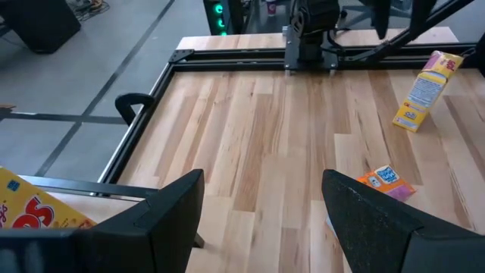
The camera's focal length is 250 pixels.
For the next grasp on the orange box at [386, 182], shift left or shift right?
right
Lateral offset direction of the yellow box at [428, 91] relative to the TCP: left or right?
right
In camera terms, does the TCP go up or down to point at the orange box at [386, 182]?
down
